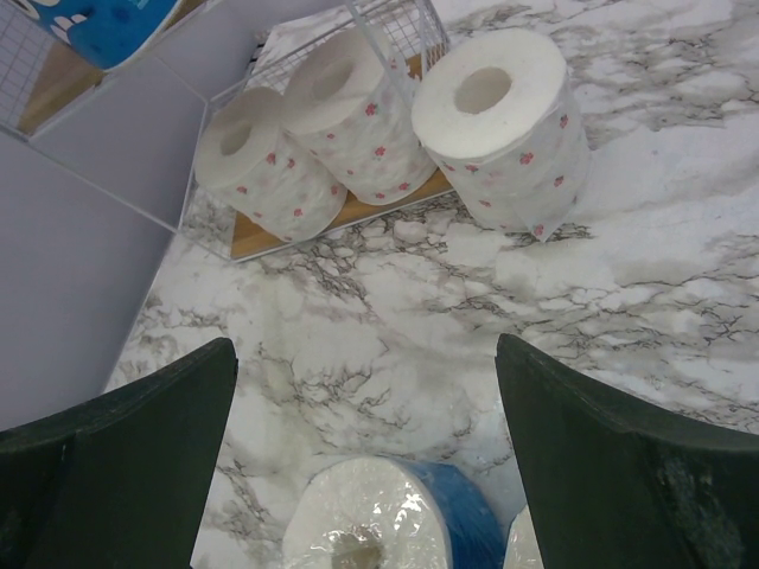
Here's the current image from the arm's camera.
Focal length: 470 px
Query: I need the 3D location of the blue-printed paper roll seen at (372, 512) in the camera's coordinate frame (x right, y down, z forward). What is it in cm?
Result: [-0.5, 12.8, 26.2]
